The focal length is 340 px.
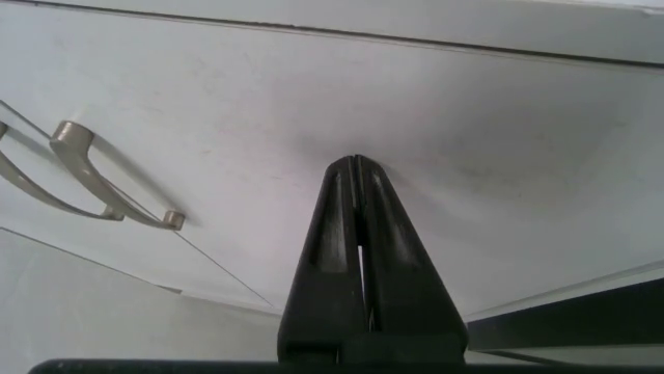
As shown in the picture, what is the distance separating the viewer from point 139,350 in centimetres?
76.8

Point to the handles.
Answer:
(89, 175)
